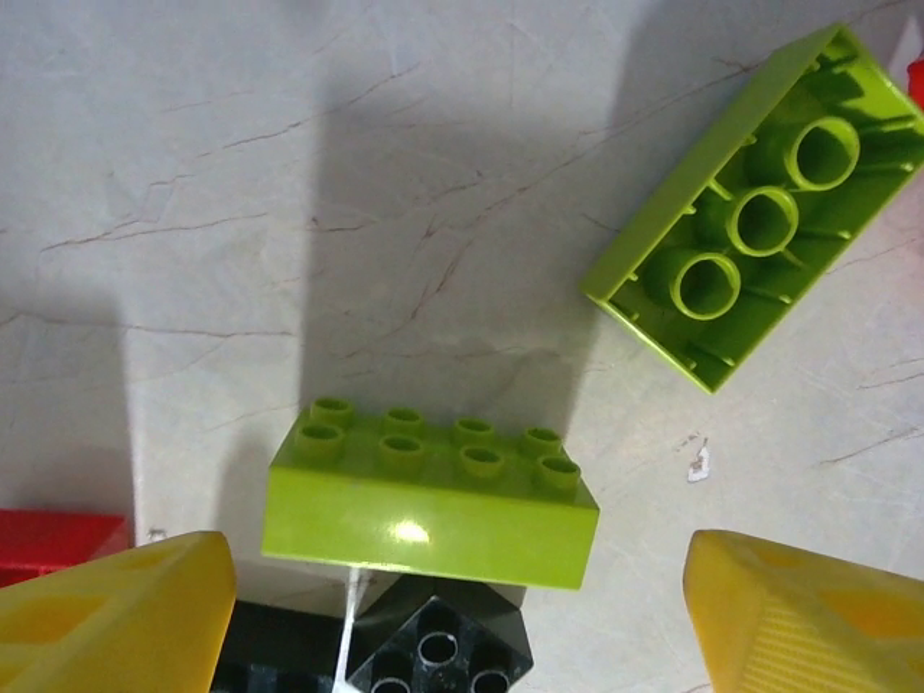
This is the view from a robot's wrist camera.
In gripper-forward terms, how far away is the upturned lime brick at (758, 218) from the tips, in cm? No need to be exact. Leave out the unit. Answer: 4
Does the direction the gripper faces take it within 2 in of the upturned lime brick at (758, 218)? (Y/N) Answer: N
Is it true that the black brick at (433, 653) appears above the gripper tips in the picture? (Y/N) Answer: N
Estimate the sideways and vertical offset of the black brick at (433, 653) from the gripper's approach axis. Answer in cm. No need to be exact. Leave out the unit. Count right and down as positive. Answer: -1, 5
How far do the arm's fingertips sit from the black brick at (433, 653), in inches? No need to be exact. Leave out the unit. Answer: 2
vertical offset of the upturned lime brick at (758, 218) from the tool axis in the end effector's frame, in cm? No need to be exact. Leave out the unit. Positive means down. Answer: -5
